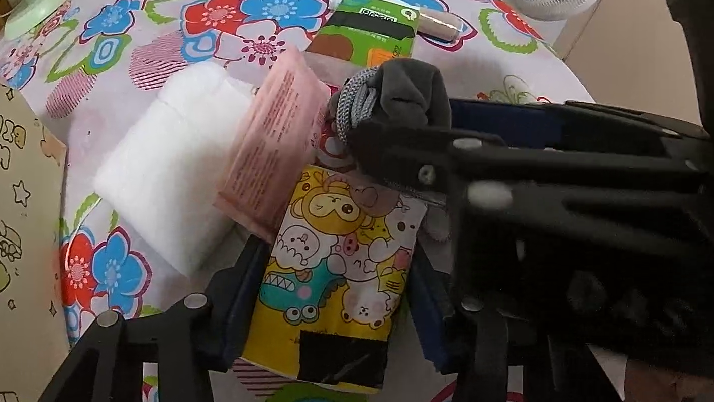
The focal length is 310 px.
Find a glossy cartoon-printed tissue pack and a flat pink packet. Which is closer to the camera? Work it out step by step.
Glossy cartoon-printed tissue pack: at (338, 264), depth ≈ 9.8 cm
Flat pink packet: at (273, 134), depth ≈ 12.9 cm
Depths: 9.8 < 12.9
Closer to the camera: glossy cartoon-printed tissue pack
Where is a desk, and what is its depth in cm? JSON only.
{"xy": [167, 48], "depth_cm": 19.1}
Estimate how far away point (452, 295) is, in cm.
8.1
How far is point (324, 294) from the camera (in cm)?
9.4
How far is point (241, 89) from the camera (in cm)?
14.8
